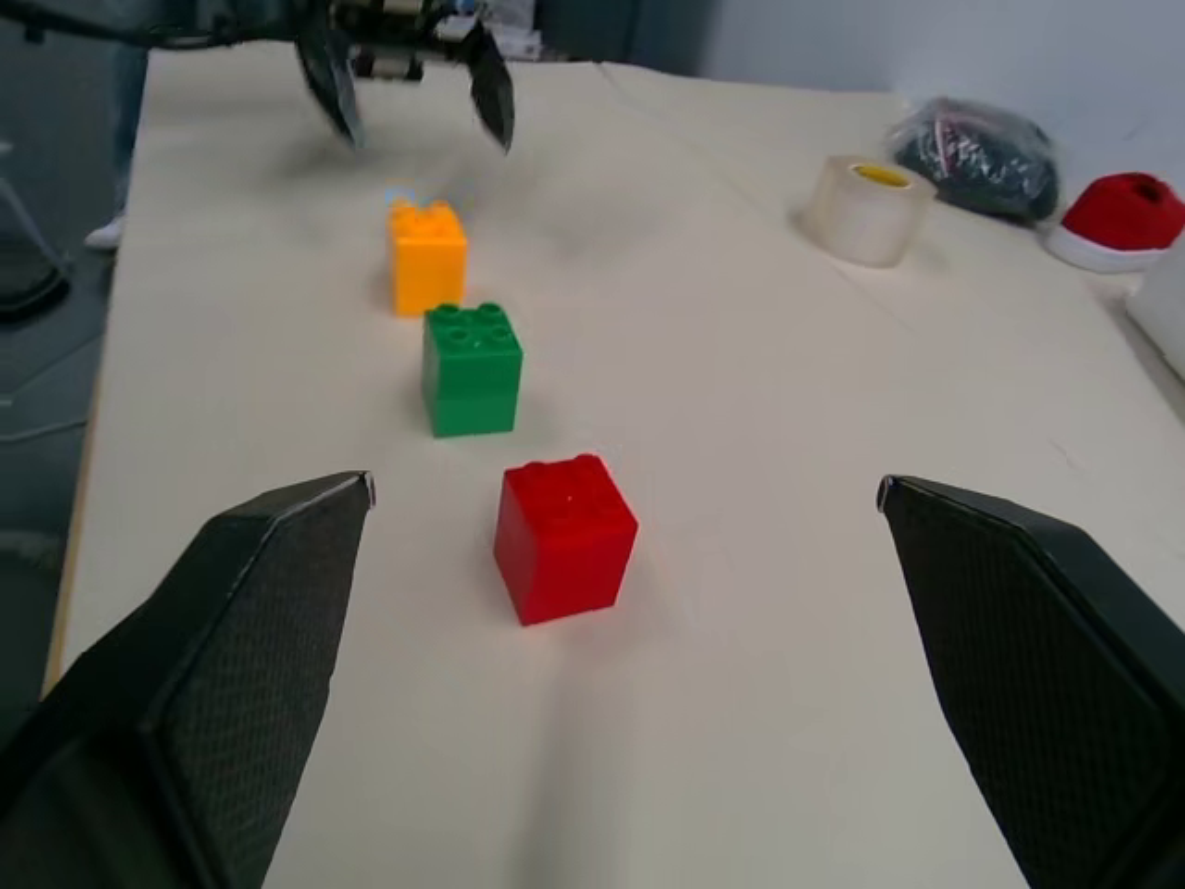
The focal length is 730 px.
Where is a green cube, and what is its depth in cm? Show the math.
Position in the image: (471, 343)
Edges: (472, 310), (472, 434)
Apparent size = 434 − 310 = 124 px
Real size ≈ 4.6 cm
Depth = focal length × real size / apparent size = 730 × 4.6 / 124 = 27.1 cm
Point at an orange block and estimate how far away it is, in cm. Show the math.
Position in the image: (430, 245)
Edges: (391, 260), (465, 255)
Apparent size = √((465 − 391)² + (260 − 255)²) = 74 px
Real size ≈ 3.1 cm
Depth = focal length × real size / apparent size = 730 × 3.1 / 74 = 30.6 cm
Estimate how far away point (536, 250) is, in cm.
40.3
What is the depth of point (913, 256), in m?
0.510
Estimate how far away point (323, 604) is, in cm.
8.3
